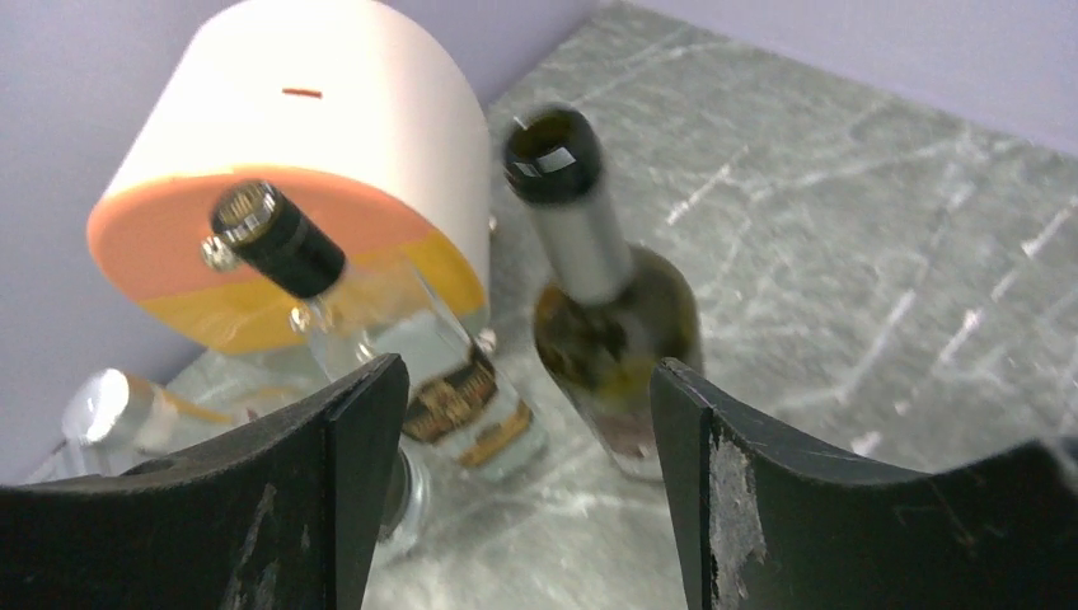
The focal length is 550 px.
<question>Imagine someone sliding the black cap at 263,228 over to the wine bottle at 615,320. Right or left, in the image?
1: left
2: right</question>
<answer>2</answer>
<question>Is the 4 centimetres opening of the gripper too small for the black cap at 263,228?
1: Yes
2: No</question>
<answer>2</answer>
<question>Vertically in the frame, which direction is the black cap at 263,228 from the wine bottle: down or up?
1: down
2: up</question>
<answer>2</answer>
